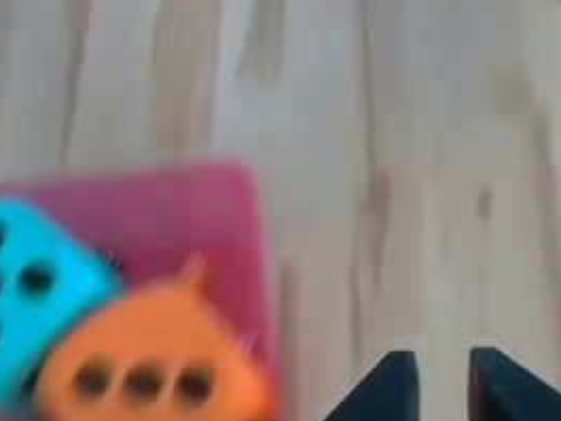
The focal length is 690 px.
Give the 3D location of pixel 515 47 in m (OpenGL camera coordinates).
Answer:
(0.166, 0.115, -0.476)

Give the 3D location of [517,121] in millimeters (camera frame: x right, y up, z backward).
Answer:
(159, 60, -449)

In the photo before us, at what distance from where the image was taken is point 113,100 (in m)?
0.472

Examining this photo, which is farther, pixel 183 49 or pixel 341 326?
pixel 183 49

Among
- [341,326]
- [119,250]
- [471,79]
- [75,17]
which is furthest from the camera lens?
[75,17]

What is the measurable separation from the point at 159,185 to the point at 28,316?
0.140 meters

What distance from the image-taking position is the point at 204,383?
309 millimetres

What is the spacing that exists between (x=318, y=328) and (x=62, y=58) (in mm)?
251

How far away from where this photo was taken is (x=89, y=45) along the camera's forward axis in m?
0.492

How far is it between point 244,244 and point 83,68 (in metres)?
0.166

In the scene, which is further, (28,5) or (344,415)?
(28,5)

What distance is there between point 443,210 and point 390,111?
0.260ft

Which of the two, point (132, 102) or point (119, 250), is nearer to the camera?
point (119, 250)

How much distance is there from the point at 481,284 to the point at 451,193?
63 mm

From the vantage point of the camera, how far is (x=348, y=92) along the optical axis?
1.528 ft

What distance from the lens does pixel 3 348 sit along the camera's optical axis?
318 mm

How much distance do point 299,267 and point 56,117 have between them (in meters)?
0.185

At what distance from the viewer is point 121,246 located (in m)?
0.425

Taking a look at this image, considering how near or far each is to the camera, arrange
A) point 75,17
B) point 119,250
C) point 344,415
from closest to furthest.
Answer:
point 344,415 → point 119,250 → point 75,17

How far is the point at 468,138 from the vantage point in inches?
17.52

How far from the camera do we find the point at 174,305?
12.83 inches

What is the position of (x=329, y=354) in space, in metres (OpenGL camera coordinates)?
(0.028, -0.082, -0.388)

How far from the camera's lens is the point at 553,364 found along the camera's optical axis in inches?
14.75
